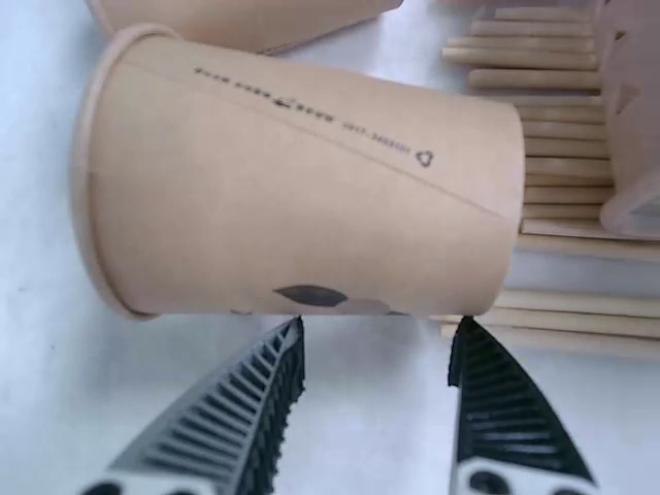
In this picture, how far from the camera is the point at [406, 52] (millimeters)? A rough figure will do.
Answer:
166 mm
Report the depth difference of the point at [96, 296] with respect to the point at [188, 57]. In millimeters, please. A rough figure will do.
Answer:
70 mm
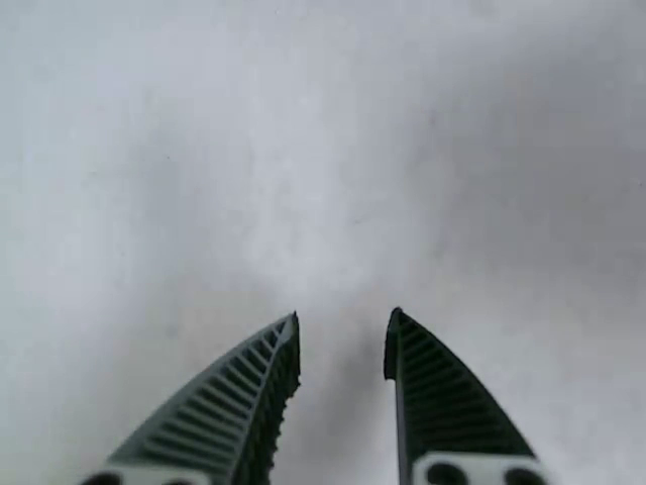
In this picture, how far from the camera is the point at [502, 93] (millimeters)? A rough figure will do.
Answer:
146 mm
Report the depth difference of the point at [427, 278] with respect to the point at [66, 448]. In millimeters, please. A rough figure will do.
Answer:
-23 mm
